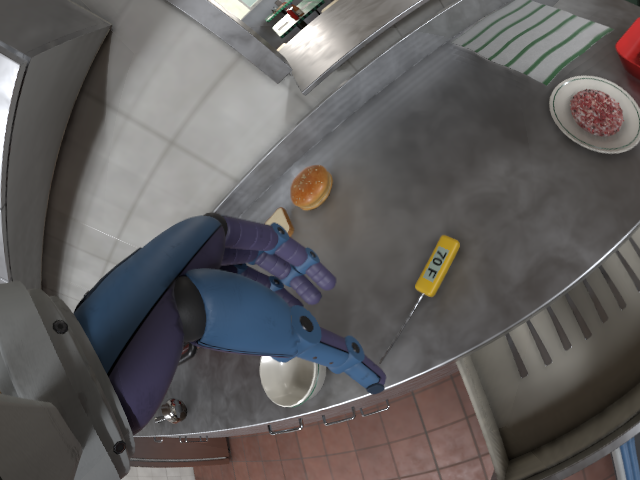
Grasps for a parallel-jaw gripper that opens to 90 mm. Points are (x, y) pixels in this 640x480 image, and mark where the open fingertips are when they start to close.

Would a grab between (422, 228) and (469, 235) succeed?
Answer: No

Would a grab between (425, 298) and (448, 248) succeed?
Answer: No

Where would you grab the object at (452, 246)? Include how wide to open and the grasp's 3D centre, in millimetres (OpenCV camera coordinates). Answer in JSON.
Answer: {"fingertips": [[415, 267], [454, 287]], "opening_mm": 70, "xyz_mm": [164, 53, 370]}

